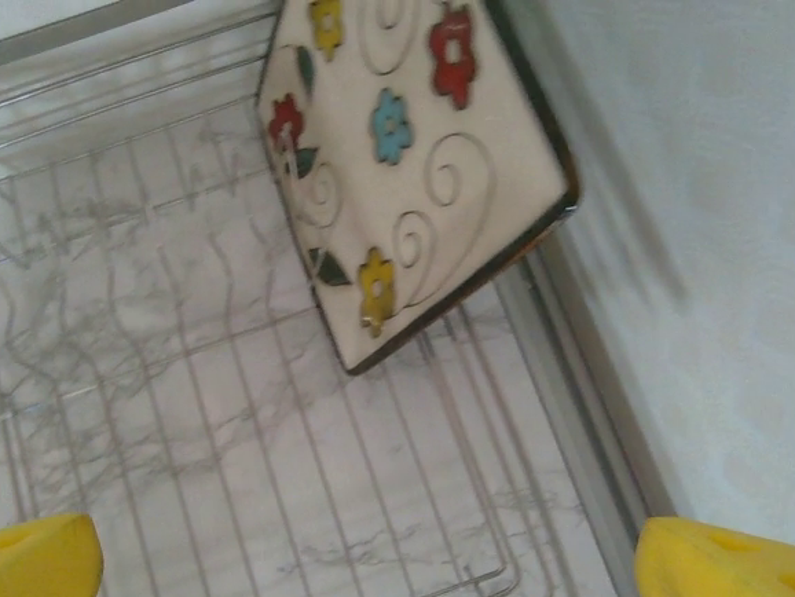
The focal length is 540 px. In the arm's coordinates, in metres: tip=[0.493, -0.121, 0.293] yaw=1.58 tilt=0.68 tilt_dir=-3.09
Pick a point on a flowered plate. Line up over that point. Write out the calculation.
Flowered plate: pixel (417, 150)
Spot straight below the gripper: (382, 490)
Error right in the picture ~ 0.017 m
Error up in the picture ~ 0.153 m
Picture right, in the arm's axes = (cos(yaw), sin(yaw)) = (cos(1.58), sin(1.58)) = (-0.009, 1.000)
Picture up, in the arm's axes = (-sin(yaw), cos(yaw)) = (-1.000, -0.009)
Move = error right * picture right + error up * picture up = 0.017 * (-0.009, 1.000) + 0.153 * (-1.000, -0.009) = (-0.153, 0.016) m
Target = tip + move = (0.493, -0.121) + (-0.153, 0.016) = (0.340, -0.105) m
Distance to move = sqrt((-0.153)**2 + 0.016**2) = 0.154 m
Already lined up (within 0.02 m)? 0.154 >= 0.02, so no
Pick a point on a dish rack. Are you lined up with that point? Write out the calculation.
Dish rack: pixel (136, 372)
Spot straight below the gripper: (382, 490)
Error right in the picture ~ -0.174 m
Error up in the picture ~ 0.080 m
Picture right, in the arm's axes = (cos(yaw), sin(yaw)) = (cos(1.58), sin(1.58)) = (-0.009, 1.000)
Picture up, in the arm's axes = (-sin(yaw), cos(yaw)) = (-1.000, -0.009)
Move = error right * picture right + error up * picture up = -0.174 * (-0.009, 1.000) + 0.080 * (-1.000, -0.009) = (-0.078, -0.175) m
Target = tip + move = (0.493, -0.121) + (-0.078, -0.175) = (0.415, -0.296) m
Distance to move = sqrt((-0.078)**2 + (-0.175)**2) = 0.192 m
Lined up (within 0.02 m)? 0.192 >= 0.02, so no
